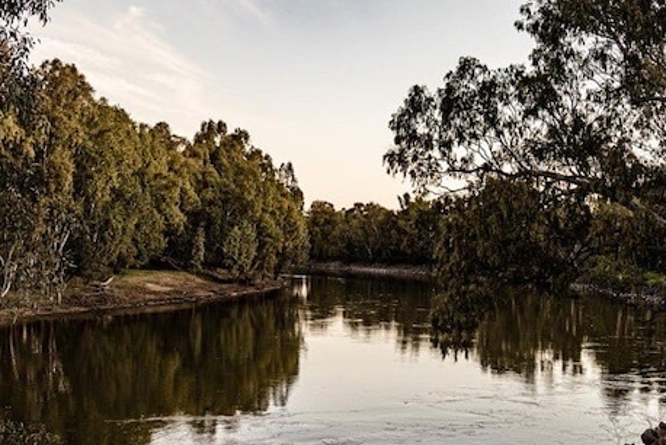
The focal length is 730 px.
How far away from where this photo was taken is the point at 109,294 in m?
59.7

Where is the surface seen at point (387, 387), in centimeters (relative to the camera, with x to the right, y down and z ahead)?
(228, 690, 3047)

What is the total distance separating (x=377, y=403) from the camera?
2788cm

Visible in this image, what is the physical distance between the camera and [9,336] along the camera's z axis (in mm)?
41062

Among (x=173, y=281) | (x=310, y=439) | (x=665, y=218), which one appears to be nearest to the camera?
(x=665, y=218)

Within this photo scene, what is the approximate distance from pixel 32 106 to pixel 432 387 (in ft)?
73.0

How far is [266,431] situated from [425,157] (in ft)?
35.6

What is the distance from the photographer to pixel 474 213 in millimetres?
17522

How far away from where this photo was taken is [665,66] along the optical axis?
17.6m

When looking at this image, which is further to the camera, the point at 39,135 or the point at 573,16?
the point at 573,16

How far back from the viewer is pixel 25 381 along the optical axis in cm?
2942

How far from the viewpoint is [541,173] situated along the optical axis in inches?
691

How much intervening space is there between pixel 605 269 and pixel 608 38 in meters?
6.15

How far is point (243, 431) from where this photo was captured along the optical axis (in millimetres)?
23614

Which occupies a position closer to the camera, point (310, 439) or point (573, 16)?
point (573, 16)

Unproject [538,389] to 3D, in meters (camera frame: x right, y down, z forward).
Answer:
(8.23, 6.66, 29.15)

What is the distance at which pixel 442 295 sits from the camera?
18129 millimetres

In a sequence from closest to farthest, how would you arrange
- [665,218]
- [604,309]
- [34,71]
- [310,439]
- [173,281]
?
[34,71] → [665,218] → [310,439] → [604,309] → [173,281]

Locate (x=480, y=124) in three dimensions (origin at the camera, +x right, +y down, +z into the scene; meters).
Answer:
(3.72, -2.48, 18.27)

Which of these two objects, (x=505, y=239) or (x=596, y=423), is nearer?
(x=505, y=239)

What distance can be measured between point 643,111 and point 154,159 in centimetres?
5440

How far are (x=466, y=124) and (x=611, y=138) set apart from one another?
3572 millimetres

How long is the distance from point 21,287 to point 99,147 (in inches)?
1876
